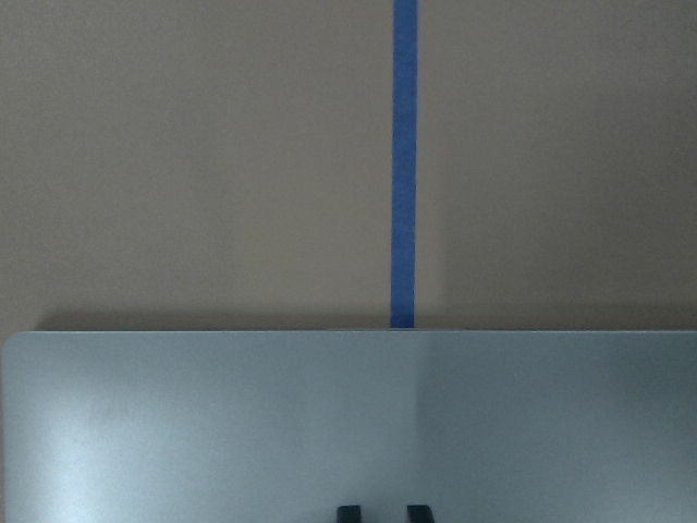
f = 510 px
What's the distance from my viewpoint to the point at (217, 339)? Answer in a sentence. -> I'd say 19.8 centimeters.
So how far is the point at (217, 339) from the point at (132, 136)? Tell me briefly. -> Somewhere around 8.8 centimeters.
Is the gap between the camera and the point at (132, 136) smaller than 50 centimeters? -> yep
